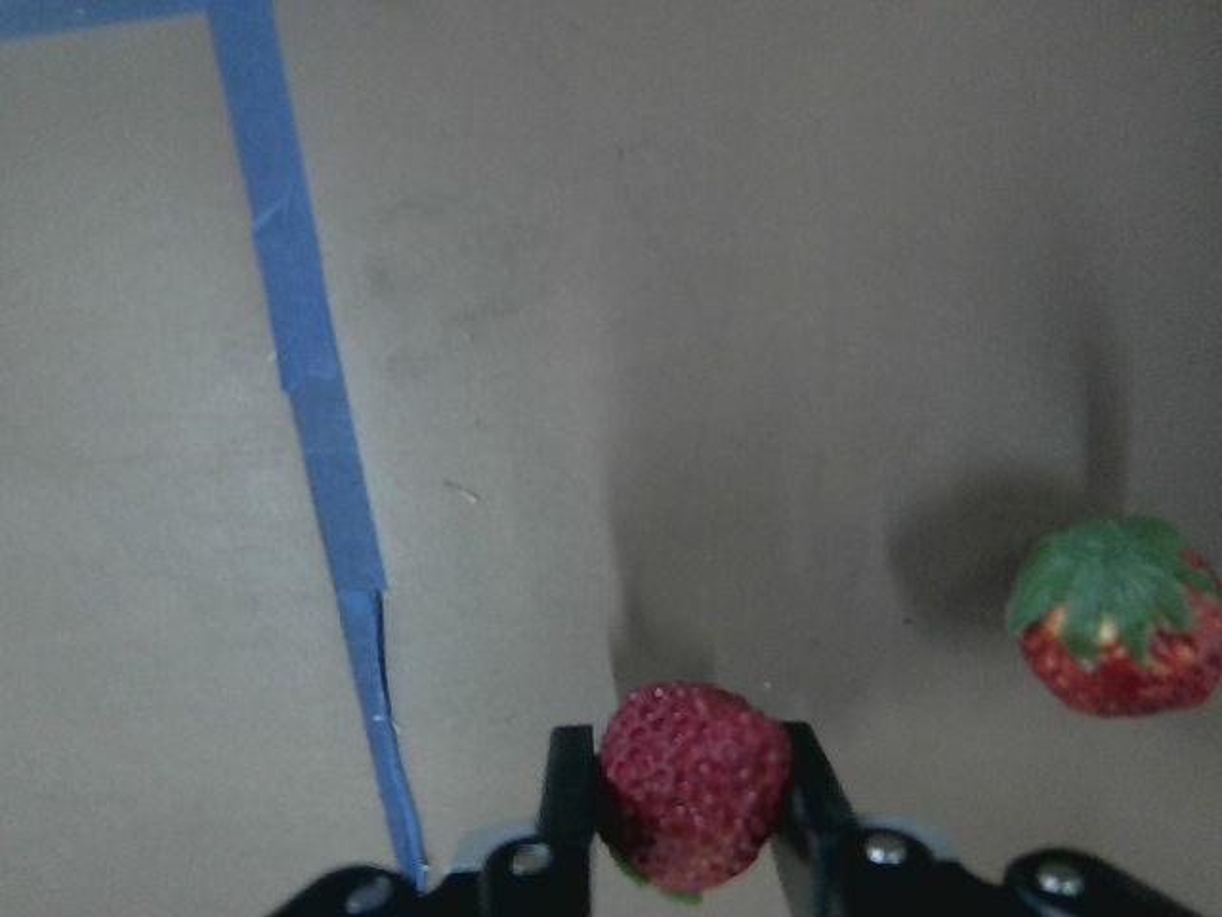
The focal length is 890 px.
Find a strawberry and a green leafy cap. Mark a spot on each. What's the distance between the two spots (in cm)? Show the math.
Strawberry: at (1114, 616), depth ≈ 13.3 cm
Green leafy cap: at (1117, 572), depth ≈ 13.4 cm
Offset in the image plane ≈ 0.7 cm
Depth offset = 13.4 - 13.3 = 0.1 cm
Total distance = √(offset in the image plane² + depth offset²) = √(0.7² + 0.1²) = 0.7 cm
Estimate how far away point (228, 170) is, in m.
0.139
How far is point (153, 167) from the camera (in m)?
0.139
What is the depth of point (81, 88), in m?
0.135
